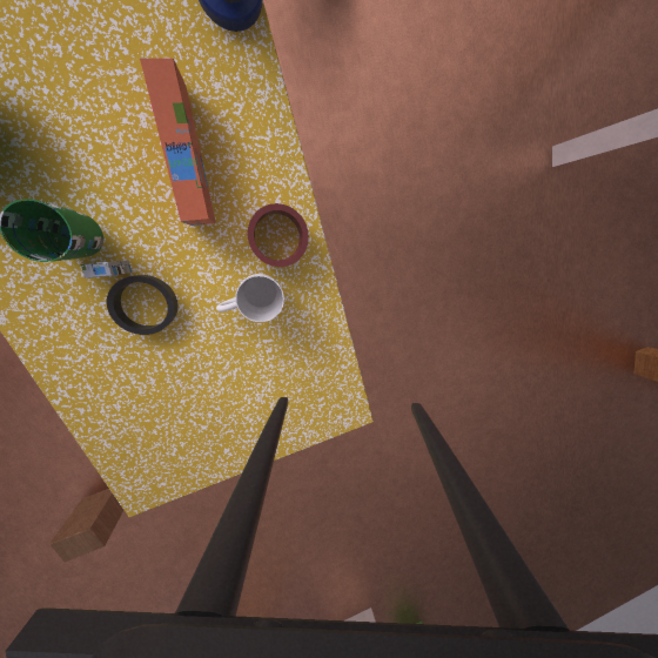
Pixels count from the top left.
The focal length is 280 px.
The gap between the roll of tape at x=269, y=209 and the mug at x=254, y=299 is 16 millimetres.
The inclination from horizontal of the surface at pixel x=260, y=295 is 0°.
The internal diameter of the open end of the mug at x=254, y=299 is 68 millimetres.
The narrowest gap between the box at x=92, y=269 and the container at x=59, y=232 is 13 millimetres.
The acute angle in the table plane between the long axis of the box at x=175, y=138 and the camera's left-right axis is 83°.
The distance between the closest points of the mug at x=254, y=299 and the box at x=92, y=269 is 140 millimetres.
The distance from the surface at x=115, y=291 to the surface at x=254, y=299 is 207 millimetres.
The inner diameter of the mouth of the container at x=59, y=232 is 69 millimetres.
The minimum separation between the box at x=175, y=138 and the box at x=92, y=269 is 112 millimetres.
